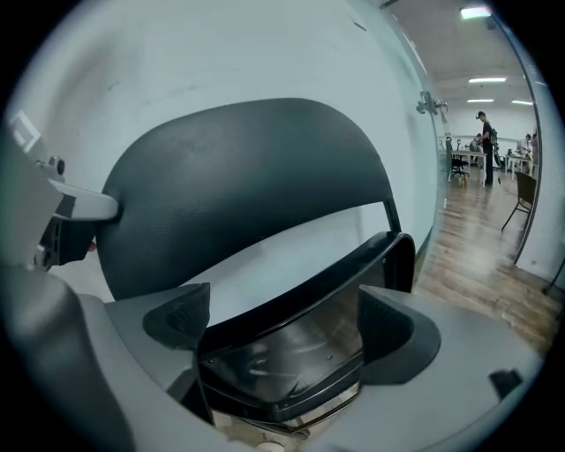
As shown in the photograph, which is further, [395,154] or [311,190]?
[395,154]

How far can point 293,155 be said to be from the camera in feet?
0.49

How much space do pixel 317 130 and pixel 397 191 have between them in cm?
42.5

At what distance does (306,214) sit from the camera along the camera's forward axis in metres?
0.16

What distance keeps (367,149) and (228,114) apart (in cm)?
21.2

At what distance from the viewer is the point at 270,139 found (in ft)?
0.46

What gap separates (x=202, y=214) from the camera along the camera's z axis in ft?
0.41

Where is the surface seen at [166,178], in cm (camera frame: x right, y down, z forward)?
(-12.2, -4.7, 11.0)

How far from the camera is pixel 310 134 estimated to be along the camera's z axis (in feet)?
0.50

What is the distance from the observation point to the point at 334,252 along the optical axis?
29.9 cm

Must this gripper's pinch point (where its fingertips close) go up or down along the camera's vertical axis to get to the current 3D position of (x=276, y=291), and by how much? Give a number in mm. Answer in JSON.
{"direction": "down", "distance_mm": 88}

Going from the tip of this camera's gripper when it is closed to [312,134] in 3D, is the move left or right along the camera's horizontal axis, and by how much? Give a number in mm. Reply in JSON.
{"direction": "right", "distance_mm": 46}

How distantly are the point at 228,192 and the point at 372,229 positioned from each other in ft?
1.29

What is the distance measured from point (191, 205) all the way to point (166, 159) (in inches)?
2.39

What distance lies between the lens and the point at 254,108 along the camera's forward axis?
135mm

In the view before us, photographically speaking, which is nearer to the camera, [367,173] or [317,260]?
[367,173]

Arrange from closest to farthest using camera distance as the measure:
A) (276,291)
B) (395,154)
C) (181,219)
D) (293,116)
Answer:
(181,219) < (293,116) < (276,291) < (395,154)

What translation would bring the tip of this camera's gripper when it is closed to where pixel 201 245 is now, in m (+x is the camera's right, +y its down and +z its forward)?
(-0.079, -0.029, 0.022)

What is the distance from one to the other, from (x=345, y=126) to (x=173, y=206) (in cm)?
25.5

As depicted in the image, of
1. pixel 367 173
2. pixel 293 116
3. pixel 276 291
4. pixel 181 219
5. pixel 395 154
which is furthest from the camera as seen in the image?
pixel 395 154

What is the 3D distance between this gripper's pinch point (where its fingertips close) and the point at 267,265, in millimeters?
129

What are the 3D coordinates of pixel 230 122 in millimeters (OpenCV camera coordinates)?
(-60, -117, 127)

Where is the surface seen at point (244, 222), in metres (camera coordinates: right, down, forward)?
(-0.041, -0.001, 0.141)

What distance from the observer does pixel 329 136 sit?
0.16 meters

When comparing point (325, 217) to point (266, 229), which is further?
point (325, 217)

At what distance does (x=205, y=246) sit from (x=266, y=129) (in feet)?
0.49

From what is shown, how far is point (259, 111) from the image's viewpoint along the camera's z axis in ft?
0.45
